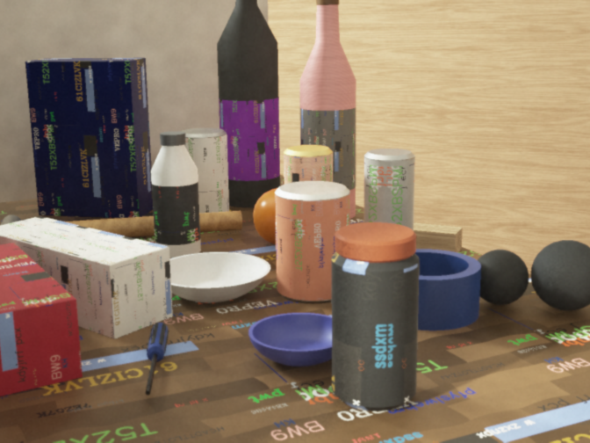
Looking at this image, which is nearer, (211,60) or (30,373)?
(30,373)

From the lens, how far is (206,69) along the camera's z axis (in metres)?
1.453

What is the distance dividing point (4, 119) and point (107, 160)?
25.6 centimetres

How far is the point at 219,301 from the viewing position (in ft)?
2.806

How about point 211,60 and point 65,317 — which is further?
point 211,60

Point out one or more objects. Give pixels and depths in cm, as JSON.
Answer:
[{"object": "bowl", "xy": [216, 275], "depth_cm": 91.6}, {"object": "box", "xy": [7, 319], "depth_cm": 64.1}, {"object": "can", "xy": [308, 237], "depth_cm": 82.6}, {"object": "jar", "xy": [375, 315], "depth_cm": 60.0}]

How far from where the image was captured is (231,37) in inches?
47.18

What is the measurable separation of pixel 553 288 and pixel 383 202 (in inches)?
7.62

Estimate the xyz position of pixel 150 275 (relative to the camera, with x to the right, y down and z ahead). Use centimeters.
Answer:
(-13.3, 5.0, 78.4)

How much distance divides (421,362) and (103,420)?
262 millimetres

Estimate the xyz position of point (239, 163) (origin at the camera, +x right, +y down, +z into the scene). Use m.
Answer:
(-0.080, -0.084, 1.233)

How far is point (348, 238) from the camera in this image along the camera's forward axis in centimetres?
60.0

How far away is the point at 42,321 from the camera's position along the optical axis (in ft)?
2.152

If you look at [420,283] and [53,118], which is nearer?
[420,283]

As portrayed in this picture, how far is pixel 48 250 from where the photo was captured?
0.797m

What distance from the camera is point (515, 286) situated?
2.666ft

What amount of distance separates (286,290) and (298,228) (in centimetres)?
6.8

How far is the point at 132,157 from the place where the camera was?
1169mm
